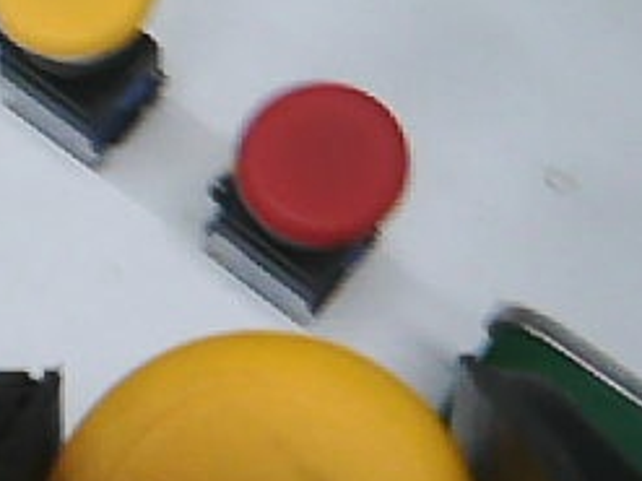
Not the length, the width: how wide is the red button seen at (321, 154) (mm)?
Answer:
37 mm
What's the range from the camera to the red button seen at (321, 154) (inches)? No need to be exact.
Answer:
11 in
